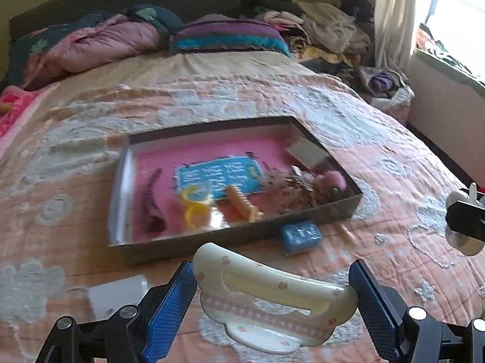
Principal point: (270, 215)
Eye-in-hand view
**What are the camera-frame x, y, z coordinates of the blue card, in metres? The axes are x right, y forward, z up.**
-0.073, 0.333, 0.034

